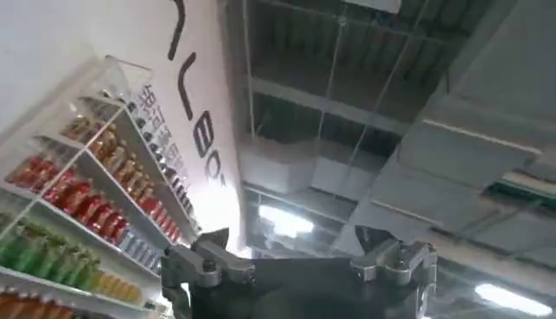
Operator: Determine whether point column 264, row 166 is located at a distance greater than 2.1 metres from the camera.
Robot: Yes.
Operator: What's the distance to point column 340, row 162 from the camera position, in metres? Tell me briefly.
Robot: Somewhere near 2.94 metres.
Operator: I'm wondering how far point column 264, row 166 is from point column 340, row 162. In metres, please. Tell me briefly.
Robot: Looks like 0.84 metres.
Operator: Please report the distance between the lens and point column 284, row 73. In metres, please. Tell me briefly.
Robot: 2.55 metres, roughly.
Operator: What's the range from the camera to point column 187, row 106, in metres? Tell me briefly.
Robot: Close to 2.15 metres.
Operator: Determine the distance from point column 446, row 180 to point column 110, row 228. In metres, please. Tell me briefly.
Robot: Roughly 2.22 metres.
Operator: Tell me how far it is between point column 187, row 106 and point column 284, row 73. In metres, please. Tell me briefly.
Robot: 0.93 metres or so.
Operator: What is the distance between the camera and point column 446, row 180, in metres? Tell me briefly.
Robot: I'd say 2.06 metres.
